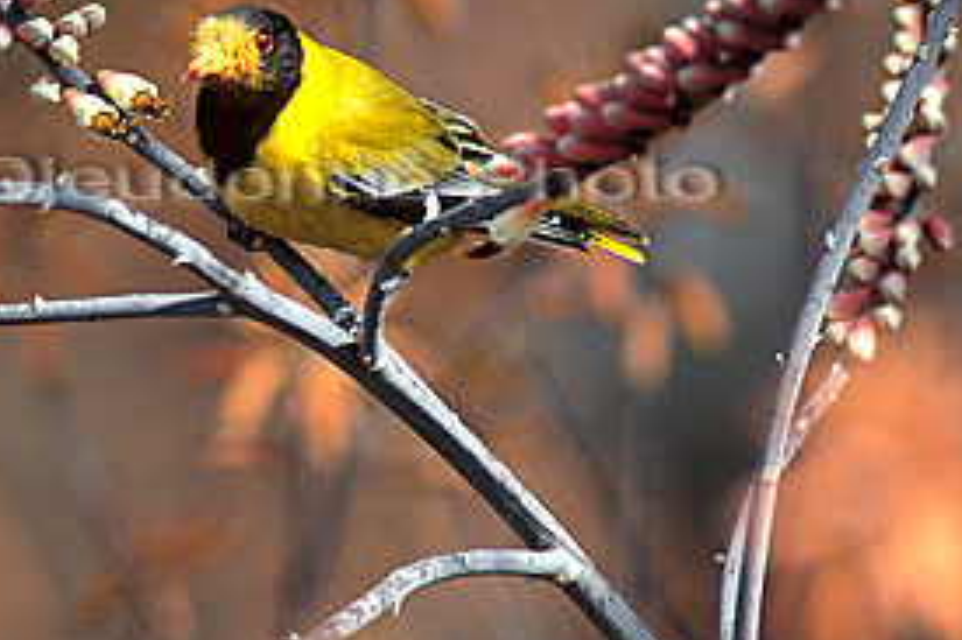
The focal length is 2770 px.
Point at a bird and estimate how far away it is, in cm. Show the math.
Position in the image: (355, 152)
Edges: (183, 75), (638, 264)
Span in pixels = sqrt((638 - 183)**2 + (264 - 75)**2) = 493 px
Physical span ~ 16.5 cm
Distance = focal length * physical span / span in pixels = 2770 * 16.5 / 493 = 92.7 cm
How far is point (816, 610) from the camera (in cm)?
127.5
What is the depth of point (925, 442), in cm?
125.4
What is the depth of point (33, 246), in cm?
120.4
